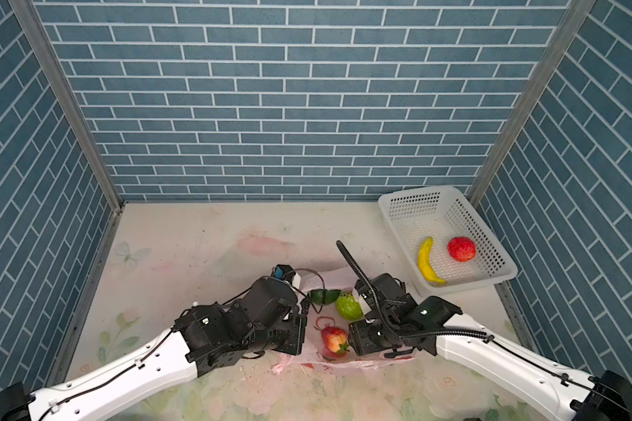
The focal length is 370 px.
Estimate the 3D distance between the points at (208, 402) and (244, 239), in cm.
47.8
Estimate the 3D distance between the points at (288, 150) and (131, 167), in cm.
49.7
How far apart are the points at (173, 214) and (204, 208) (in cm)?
10.0
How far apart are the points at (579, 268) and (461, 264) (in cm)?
28.8
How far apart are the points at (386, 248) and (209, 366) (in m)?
0.758
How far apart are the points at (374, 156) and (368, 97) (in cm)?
20.4
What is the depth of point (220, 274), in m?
1.066
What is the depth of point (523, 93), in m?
0.979
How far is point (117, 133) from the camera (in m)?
1.077
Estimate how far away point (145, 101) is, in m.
0.999
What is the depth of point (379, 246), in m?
1.121
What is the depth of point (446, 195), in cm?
116.1
